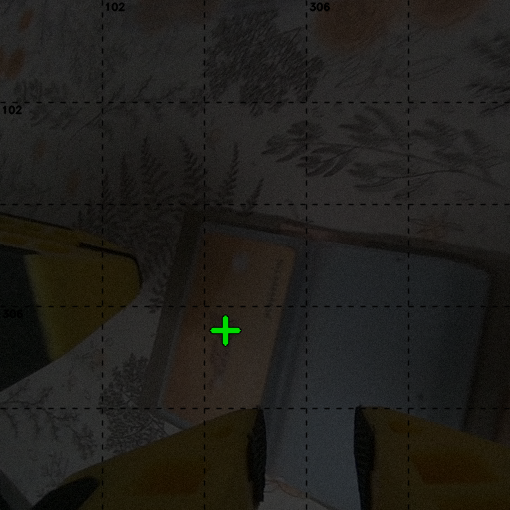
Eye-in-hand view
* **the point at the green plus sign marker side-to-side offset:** 0.036 m left
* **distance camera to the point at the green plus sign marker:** 0.190 m
